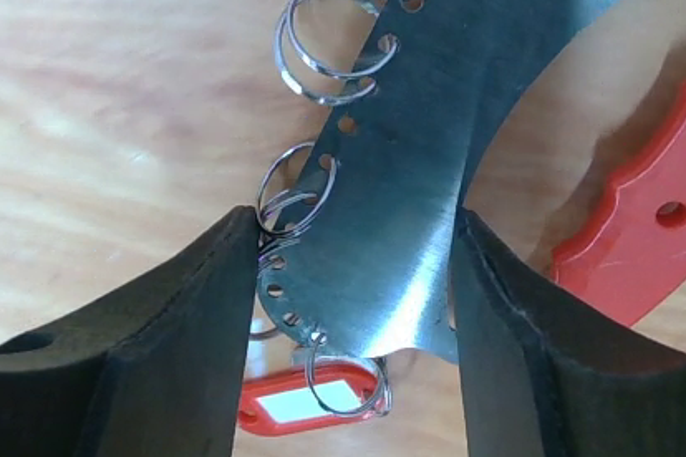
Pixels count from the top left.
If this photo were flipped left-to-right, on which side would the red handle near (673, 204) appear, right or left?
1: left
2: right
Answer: 1
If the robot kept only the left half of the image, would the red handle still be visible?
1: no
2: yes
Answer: 1
